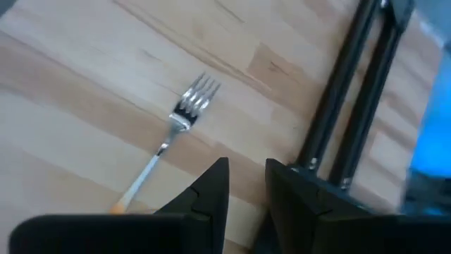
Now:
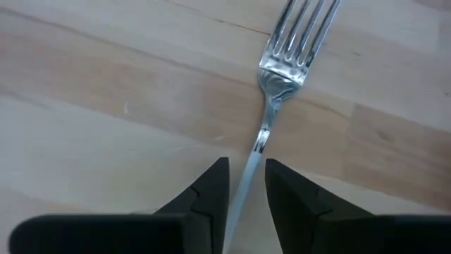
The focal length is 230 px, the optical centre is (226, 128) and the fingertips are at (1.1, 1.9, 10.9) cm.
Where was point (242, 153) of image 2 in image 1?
[150, 153]
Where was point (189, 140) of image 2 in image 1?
[123, 142]
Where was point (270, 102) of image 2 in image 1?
[173, 131]
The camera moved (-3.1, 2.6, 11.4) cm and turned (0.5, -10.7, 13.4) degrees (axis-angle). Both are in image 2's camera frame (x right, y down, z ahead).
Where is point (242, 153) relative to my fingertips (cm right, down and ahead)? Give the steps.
In image 1: (150, 153)
Lens distortion: small, but the point shifts too little to triangulate reliably
Depth: about 11.1 cm
Right of the camera = (x - centre x) * depth / focal length = (242 - 226) * 11.1 / 230 = 0.8 cm
Down from the camera = (y - centre y) * depth / focal length = (153 - 128) * 11.1 / 230 = 1.2 cm
Offset = (right, down, depth) - fingertips = (0.8, 1.2, 11.1) - (1.1, 1.9, 10.9) = (-0.3, -0.7, 0.2) cm
Between the fingers? yes
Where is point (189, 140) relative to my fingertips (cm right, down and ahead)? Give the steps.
In image 1: (123, 142)
Lens distortion: small
Without the rotation = (123, 142) rotated by (-0.5, 10.7, -13.4) degrees = (176, 160)
Disparity in y = 160 - 140 = 20 px
Pixels from centre = 160 - 128 = 32 px
Depth = (focal length * move down - pixels from centre * move ahead) / disparity = (230 * 2.6 - 32 * 11.4) / 20 = (598 - 364.8) / 20 = 233.2 / 20 = 11.7 cm
Right of the camera = (x - centre x) * depth / focal length = (189 - 226) * 11.7 / 230 = -1.9 cm
Down from the camera = (y - centre y) * depth / focal length = (140 - 128) * 11.7 / 230 = 0.6 cm
Offset = (right, down, depth) - fingertips = (-1.9, 0.6, 11.7) - (1.1, 1.9, 10.9) = (-3.0, -1.3, 0.8) cm
Between the fingers? maybe
